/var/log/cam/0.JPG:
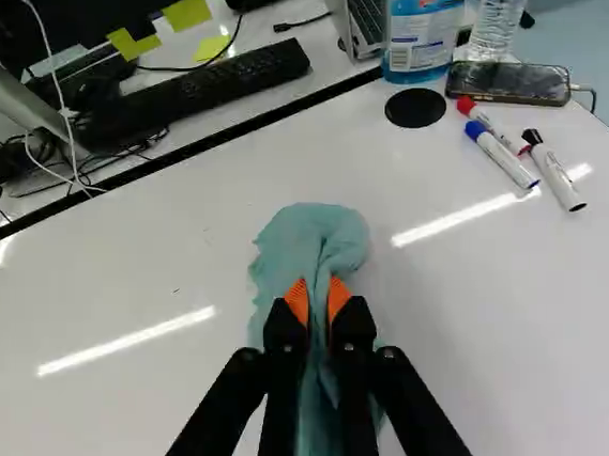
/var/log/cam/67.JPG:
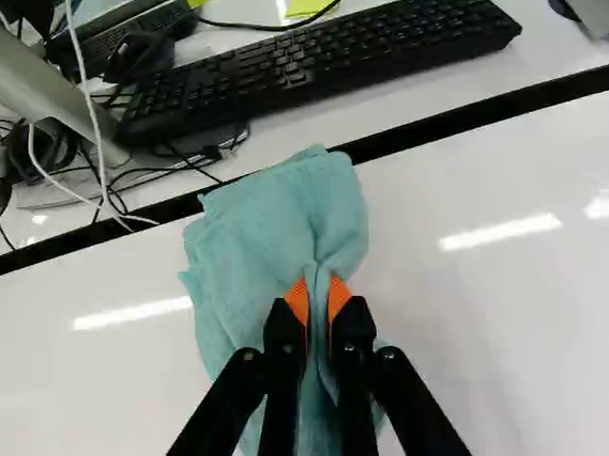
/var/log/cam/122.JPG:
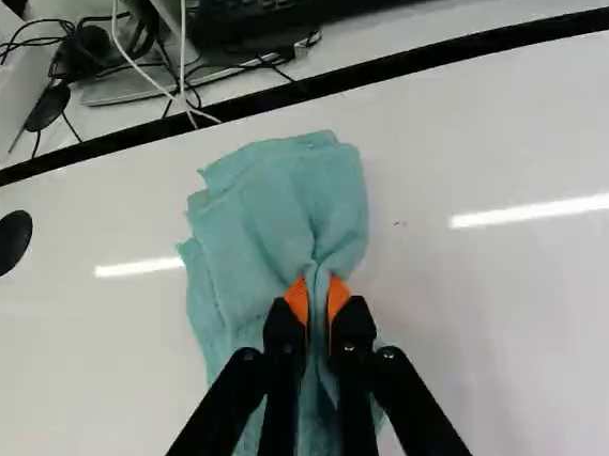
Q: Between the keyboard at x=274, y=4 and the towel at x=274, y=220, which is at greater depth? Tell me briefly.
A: That would be the keyboard.
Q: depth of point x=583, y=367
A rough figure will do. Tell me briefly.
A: The depth is 15 centimeters.
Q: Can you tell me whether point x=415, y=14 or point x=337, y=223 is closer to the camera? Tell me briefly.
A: Point x=337, y=223 is the nearer one.
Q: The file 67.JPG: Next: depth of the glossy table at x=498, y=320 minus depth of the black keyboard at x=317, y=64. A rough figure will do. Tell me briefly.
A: My estimate is -12 centimeters.
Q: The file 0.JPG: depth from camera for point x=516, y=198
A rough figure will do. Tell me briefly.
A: Roughly 29 centimeters from the viewpoint.
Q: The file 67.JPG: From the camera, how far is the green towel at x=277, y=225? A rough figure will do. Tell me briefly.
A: I'd estimate 21 centimeters.
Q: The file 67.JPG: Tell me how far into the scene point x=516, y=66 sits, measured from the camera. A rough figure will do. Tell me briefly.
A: Roughly 26 centimeters.
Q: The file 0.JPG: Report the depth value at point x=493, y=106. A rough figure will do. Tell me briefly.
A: Depth: 37 centimeters.
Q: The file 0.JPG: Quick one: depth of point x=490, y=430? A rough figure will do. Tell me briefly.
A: The depth is 20 centimeters.
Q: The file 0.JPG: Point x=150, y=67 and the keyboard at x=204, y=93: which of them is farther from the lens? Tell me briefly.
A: Point x=150, y=67 is deeper.
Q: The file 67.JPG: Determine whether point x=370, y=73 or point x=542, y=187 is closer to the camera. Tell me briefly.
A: point x=542, y=187
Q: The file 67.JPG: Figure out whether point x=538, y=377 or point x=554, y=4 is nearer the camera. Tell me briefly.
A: Point x=538, y=377, I think.
